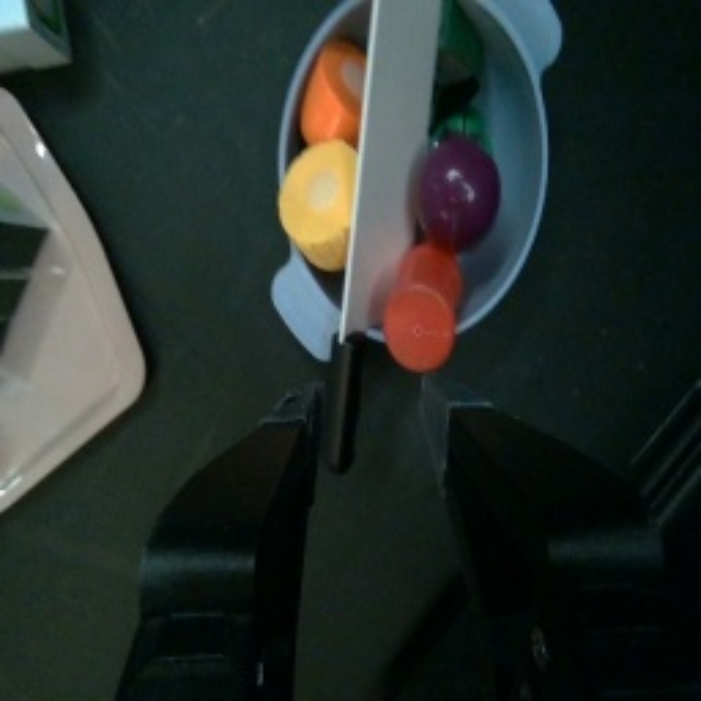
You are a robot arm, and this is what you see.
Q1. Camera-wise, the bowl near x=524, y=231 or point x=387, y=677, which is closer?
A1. The bowl near x=524, y=231 is closest.

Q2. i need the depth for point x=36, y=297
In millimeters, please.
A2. About 239mm.

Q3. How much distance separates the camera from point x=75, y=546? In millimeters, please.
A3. Approximately 254mm.

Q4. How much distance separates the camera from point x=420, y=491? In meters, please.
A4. 0.246m.

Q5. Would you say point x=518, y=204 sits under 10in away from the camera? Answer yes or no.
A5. Yes.

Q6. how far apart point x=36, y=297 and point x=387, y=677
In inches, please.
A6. ~10.3in

